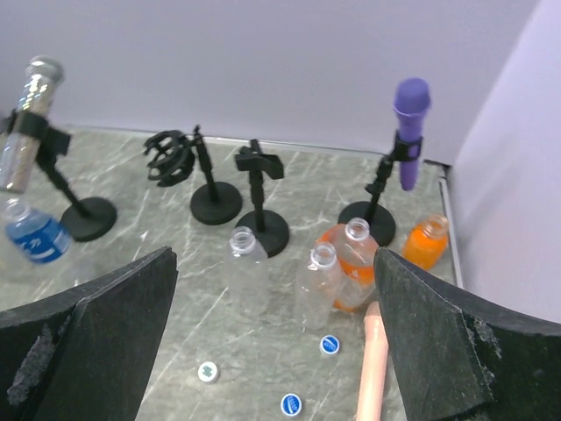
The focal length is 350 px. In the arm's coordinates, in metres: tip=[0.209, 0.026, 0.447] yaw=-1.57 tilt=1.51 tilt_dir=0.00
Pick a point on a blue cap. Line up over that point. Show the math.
Blue cap: pixel (291, 403)
Spot straight below the gripper: (293, 398)
Gap right in the picture ≈ -0.003 m
Gap up in the picture ≈ -0.007 m
Picture right, in the arm's axes = (cos(yaw), sin(yaw)) = (cos(-1.57), sin(-1.57)) = (0.001, -1.000)
Picture up, in the arm's axes = (-sin(yaw), cos(yaw)) = (1.000, 0.001)
Move = gap right * picture right + gap up * picture up = -0.003 * (0.001, -1.000) + (-0.007) * (1.000, 0.001) = (-0.007, 0.003) m
Target = tip + move = (0.209, 0.026) + (-0.007, 0.003) = (0.202, 0.029) m
Distance to move = sqrt((-0.007)^2 + 0.003^2) = 0.008 m
Already lined up (within 0.02 m)? 0.008 < 0.02, so yes
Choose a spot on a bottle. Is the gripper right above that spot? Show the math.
Bottle: pixel (318, 282)
Spot straight below the gripper: (293, 398)
Gap right in the picture ≈ 0.035 m
Gap up in the picture ≈ 0.114 m
Picture right, in the arm's axes = (cos(yaw), sin(yaw)) = (cos(-1.57), sin(-1.57)) = (0.001, -1.000)
Picture up, in the arm's axes = (-sin(yaw), cos(yaw)) = (1.000, 0.001)
Move = gap right * picture right + gap up * picture up = 0.035 * (0.001, -1.000) + 0.114 * (1.000, 0.001) = (0.114, -0.035) m
Target = tip + move = (0.209, 0.026) + (0.114, -0.035) = (0.323, -0.009) m
Distance to move = sqrt(0.114^2 + (-0.035)^2) = 0.119 m
Lined up (within 0.02 m)? 0.119 >= 0.02, so no
